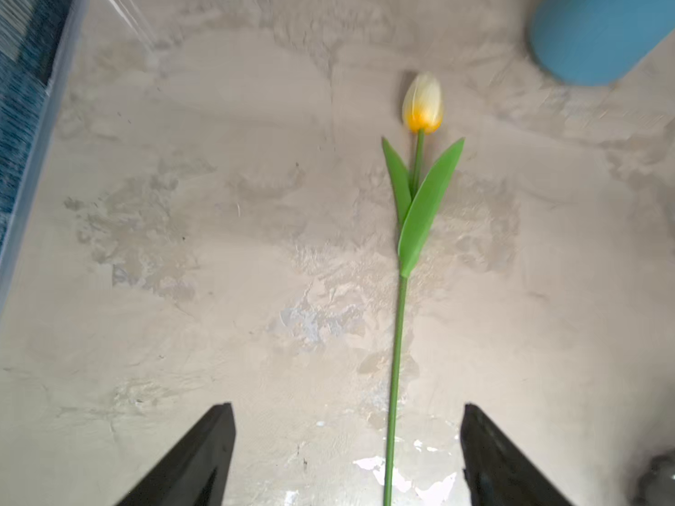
How far into the scene is the spot at (382,278), counting from the camera? In centimetres, please.
26 cm.
How far into the scene is the spot at (155,263), counting from the camera? In centimetres, please.
26 cm.
How far into the scene is the spot at (587,428), counting from the camera? In centimetres, please.
23 cm.
How far into the scene is the spot at (643,181), counting from the camera? In centimetres, please.
26 cm.
How far into the scene is the spot at (176,232), counting from the camera? In centimetres, please.
27 cm.
How far into the scene is the spot at (231,109), counting from the camera? In centimetres, please.
29 cm.
